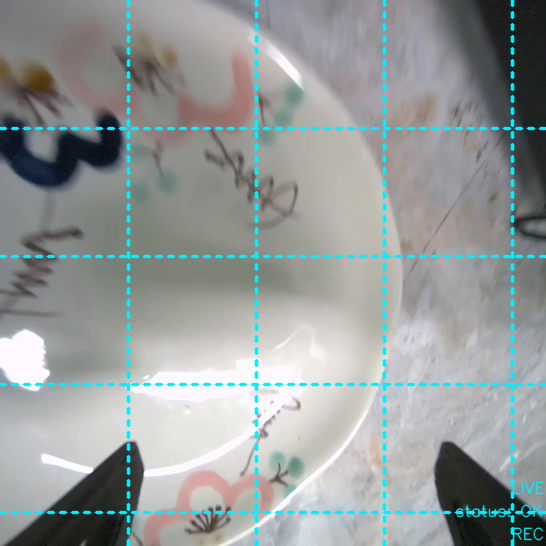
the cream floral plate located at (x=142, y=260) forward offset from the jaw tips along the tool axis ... 4.7 centimeters
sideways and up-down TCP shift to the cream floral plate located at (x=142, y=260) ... 5.5 centimeters to the left, 4.1 centimeters up
